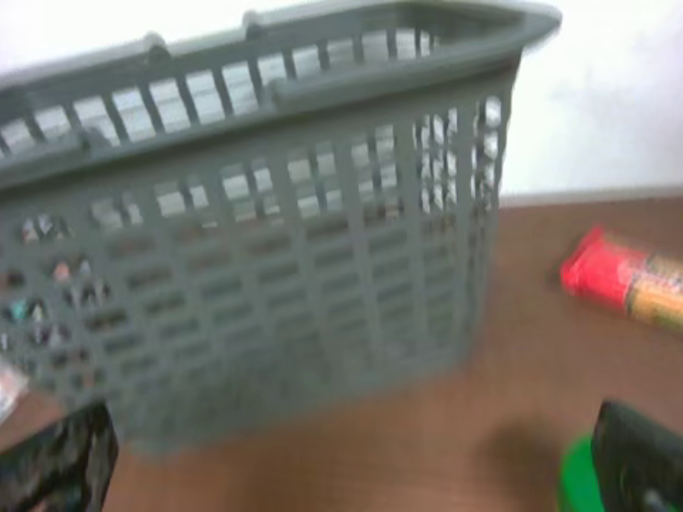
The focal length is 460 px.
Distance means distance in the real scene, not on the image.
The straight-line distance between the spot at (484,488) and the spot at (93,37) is 26.8 in.
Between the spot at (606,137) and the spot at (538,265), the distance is 7.9 in.
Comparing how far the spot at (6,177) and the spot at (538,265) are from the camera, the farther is the spot at (538,265).
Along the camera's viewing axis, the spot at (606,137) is 22.1 in out.
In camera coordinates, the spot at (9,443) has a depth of 17.4 in.
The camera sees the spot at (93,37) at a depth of 23.9 in.
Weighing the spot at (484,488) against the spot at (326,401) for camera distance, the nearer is the spot at (484,488).
